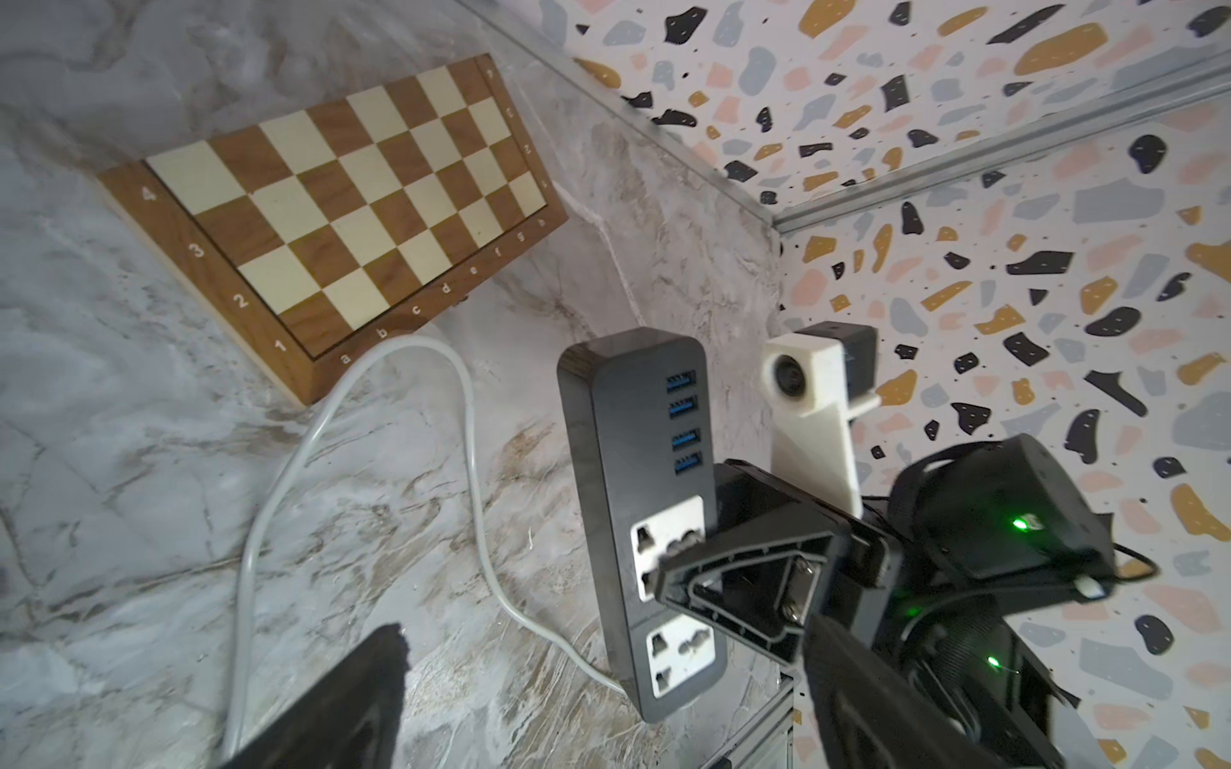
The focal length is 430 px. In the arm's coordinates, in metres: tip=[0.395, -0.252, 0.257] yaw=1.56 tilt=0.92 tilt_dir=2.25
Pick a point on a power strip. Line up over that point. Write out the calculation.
Power strip: pixel (635, 386)
Where the gripper would land: (324, 506)
Gap right in the image: about 0.043 m
Gap up in the image: about 0.058 m
Image right, in the arm's axes = (cos(yaw), sin(yaw)) = (cos(1.56), sin(1.56)) = (0.011, 1.000)
Image up, in the arm's axes = (-sin(yaw), cos(yaw)) = (-1.000, 0.011)
Move = gap right * image right + gap up * image up = 0.043 * (0.011, 1.000) + 0.058 * (-1.000, 0.011) = (-0.058, 0.044) m
Target = tip + move = (0.395, -0.252) + (-0.058, 0.044) = (0.337, -0.208) m
Length of the move = sqrt((-0.058)^2 + 0.044^2) = 0.073 m
Already lined up (within 0.02 m)? 0.073 >= 0.02, so no
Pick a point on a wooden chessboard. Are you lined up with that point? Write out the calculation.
Wooden chessboard: pixel (335, 220)
Where the gripper would land: (324, 506)
Gap right in the image: about -0.008 m, ignoring height (the point only appears right of the landing spot because of the viewpoint)
Gap up in the image: about 0.158 m
Image right, in the arm's axes = (cos(yaw), sin(yaw)) = (cos(1.56), sin(1.56)) = (0.011, 1.000)
Image up, in the arm's axes = (-sin(yaw), cos(yaw)) = (-1.000, 0.011)
Move = gap right * image right + gap up * image up = -0.008 * (0.011, 1.000) + 0.158 * (-1.000, 0.011) = (-0.158, -0.006) m
Target = tip + move = (0.395, -0.252) + (-0.158, -0.006) = (0.237, -0.258) m
Length of the move = sqrt((-0.158)^2 + (-0.006)^2) = 0.158 m
Lined up (within 0.02 m)? 0.158 >= 0.02, so no
